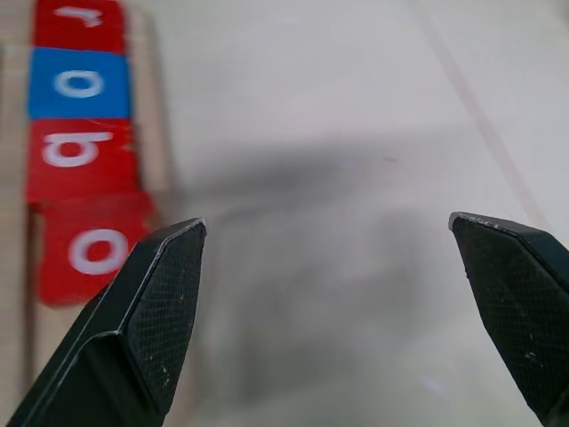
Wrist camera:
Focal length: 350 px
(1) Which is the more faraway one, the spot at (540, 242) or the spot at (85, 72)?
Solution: The spot at (85, 72), by depth.
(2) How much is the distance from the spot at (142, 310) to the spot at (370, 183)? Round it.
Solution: Roughly 11 cm in a straight line.
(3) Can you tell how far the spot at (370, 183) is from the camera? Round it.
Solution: 15 cm.
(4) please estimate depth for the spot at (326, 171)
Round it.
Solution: Approximately 14 cm.
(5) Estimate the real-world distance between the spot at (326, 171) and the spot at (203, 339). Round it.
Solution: It comes to 8 cm.
